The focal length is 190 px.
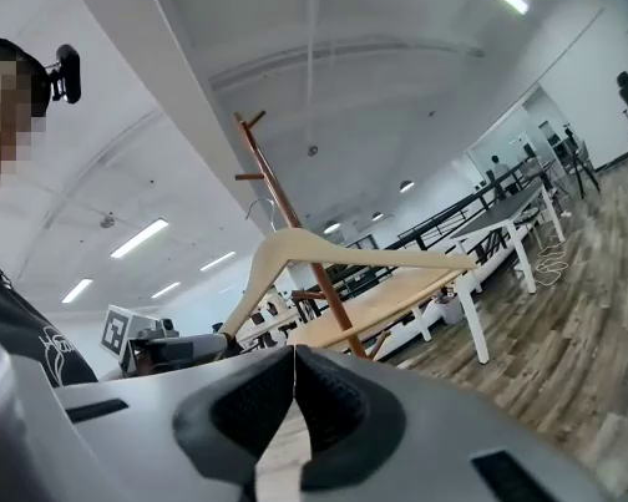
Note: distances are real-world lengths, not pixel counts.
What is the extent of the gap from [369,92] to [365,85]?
0.648ft

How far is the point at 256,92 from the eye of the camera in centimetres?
185.4

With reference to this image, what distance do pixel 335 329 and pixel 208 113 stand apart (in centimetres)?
144.2

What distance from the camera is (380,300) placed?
119.9cm

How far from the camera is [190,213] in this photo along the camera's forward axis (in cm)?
339.4

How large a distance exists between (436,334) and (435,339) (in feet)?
0.266

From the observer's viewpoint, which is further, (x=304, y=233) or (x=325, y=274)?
(x=325, y=274)

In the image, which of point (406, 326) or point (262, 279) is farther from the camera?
point (406, 326)

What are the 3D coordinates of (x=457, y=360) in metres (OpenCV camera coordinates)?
(1.092, 0.809, 1.123)

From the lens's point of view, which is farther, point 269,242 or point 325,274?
point 325,274

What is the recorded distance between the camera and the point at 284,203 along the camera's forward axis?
50.3 cm

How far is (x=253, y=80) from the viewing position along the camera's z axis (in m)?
1.683

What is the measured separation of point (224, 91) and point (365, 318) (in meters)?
2.619

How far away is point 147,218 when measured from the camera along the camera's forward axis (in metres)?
2.754

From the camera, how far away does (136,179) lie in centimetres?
199.5

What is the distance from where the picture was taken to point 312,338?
3.724 feet

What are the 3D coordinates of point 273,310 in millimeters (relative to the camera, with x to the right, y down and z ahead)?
(-876, 1316, 3962)

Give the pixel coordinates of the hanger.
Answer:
(323,249)
